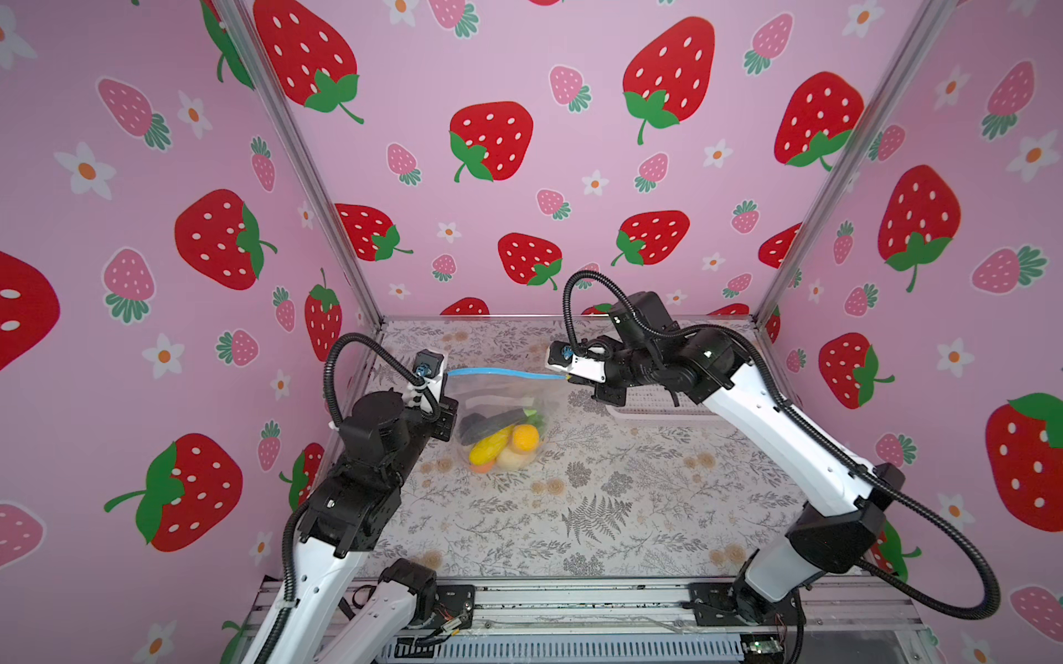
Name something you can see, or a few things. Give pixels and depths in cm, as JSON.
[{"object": "aluminium frame rail", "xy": [515, 623], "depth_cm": 74.3}]
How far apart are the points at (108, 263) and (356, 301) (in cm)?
67.2
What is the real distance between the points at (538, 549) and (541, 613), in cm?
11.2
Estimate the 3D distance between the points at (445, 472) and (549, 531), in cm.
27.2
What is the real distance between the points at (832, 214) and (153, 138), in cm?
130.7
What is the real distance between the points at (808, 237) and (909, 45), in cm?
39.5
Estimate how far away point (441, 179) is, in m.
0.95
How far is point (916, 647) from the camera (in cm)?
71.7
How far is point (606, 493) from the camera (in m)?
0.90
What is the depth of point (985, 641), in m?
0.64
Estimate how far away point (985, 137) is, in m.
0.62
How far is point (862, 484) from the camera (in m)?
0.42
